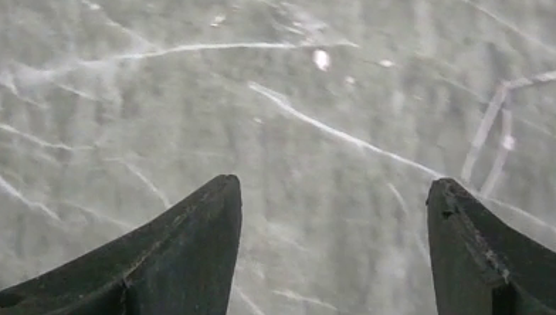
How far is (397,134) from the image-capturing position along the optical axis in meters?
0.274

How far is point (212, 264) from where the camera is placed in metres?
0.125

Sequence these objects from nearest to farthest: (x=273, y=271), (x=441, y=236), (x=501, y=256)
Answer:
(x=501, y=256), (x=441, y=236), (x=273, y=271)

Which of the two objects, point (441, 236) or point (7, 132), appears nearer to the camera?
point (441, 236)

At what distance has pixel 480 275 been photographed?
0.084 metres

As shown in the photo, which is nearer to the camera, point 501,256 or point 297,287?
point 501,256

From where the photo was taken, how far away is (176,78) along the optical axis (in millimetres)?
265

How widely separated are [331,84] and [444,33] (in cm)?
5.6

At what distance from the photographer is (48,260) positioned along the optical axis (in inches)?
10.96

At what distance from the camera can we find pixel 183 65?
26.4cm

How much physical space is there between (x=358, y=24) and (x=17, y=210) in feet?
0.536

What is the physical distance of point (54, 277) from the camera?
0.305 feet

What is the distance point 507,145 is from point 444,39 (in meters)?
0.058

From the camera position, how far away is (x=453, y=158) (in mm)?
277

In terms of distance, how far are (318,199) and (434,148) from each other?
0.190ft

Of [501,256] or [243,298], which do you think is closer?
[501,256]

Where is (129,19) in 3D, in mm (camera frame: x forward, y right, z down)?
(260, -60, -57)

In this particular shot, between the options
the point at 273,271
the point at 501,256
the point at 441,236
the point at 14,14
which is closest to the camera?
the point at 501,256

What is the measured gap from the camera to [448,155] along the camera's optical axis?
277 mm

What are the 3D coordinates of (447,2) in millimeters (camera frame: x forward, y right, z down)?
(263, 75, -69)

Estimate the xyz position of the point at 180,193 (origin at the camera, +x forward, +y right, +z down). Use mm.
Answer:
(275, -41, 15)

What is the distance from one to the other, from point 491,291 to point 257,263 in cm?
21.0

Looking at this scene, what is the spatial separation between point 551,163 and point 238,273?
0.154 meters
